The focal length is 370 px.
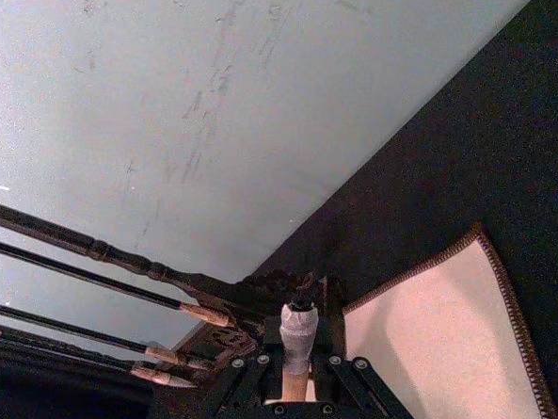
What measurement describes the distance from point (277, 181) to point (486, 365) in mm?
289

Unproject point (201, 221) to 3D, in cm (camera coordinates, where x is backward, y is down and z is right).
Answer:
(-50.5, 1.7, -10.5)

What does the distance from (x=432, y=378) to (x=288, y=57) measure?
0.263 m

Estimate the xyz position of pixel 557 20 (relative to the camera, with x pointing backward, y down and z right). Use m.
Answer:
(-0.231, -0.119, 0.175)

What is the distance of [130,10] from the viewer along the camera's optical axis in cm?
29.4

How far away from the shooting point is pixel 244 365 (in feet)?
0.457

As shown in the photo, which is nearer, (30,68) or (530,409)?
(530,409)

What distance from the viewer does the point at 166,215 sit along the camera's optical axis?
1.638 feet

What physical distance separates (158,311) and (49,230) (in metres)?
0.563

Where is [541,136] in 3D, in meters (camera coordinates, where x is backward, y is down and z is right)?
(-0.213, -0.042, 0.152)

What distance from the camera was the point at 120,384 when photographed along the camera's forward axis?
3.295ft

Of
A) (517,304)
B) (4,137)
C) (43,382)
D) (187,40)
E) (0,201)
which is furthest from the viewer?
(43,382)

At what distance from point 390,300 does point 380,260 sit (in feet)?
0.139

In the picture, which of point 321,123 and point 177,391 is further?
point 177,391

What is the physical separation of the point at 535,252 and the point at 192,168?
1.112 ft

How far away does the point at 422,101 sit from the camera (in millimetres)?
334

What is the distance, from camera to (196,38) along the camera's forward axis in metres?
0.308

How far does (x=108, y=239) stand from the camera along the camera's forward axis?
0.556 metres

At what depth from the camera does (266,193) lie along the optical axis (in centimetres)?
45.0

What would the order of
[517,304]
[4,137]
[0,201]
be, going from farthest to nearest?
[0,201] → [4,137] → [517,304]

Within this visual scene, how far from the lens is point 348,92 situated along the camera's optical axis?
13.22 inches

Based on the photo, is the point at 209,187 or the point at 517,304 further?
the point at 209,187

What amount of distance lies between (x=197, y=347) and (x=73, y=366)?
2.698ft
